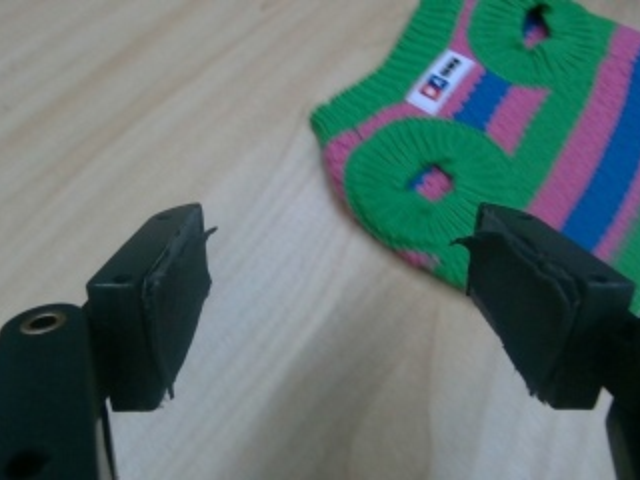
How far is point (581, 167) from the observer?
172 mm

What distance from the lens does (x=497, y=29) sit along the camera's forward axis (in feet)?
0.684

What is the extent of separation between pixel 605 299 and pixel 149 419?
13.0cm

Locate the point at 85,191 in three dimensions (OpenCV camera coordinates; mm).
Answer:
(-99, -21, 180)

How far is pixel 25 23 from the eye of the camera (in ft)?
0.764

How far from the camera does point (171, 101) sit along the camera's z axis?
7.99 inches

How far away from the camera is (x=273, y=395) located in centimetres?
14.0

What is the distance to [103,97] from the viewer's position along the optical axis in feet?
0.674

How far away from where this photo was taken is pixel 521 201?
165 mm

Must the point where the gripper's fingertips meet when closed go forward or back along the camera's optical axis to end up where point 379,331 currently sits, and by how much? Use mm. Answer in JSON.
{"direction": "forward", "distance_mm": 37}

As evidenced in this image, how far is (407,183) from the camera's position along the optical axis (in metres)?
0.170

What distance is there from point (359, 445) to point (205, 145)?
0.442ft

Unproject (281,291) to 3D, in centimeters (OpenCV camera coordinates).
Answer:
(-1.4, 1.8, 15.6)

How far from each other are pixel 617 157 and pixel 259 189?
14.3cm

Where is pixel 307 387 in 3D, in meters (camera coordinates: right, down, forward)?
(-0.004, 0.048, 0.140)

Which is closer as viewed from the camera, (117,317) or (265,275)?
(117,317)

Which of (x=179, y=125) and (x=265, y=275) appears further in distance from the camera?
(x=179, y=125)

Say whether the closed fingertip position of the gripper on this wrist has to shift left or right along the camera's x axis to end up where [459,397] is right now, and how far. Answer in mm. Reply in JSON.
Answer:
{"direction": "right", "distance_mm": 37}

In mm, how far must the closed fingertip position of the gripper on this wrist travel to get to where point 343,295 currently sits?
46

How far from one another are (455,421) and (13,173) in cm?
20.2

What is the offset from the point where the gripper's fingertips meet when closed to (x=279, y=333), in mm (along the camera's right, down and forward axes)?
(-21, 30, 37)

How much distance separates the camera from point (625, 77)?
0.193 metres

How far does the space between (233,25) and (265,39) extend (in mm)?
22

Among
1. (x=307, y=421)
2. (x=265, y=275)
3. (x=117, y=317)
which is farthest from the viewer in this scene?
(x=265, y=275)

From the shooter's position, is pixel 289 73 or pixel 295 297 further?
pixel 289 73

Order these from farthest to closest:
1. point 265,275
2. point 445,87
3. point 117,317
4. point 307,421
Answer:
point 445,87, point 265,275, point 307,421, point 117,317
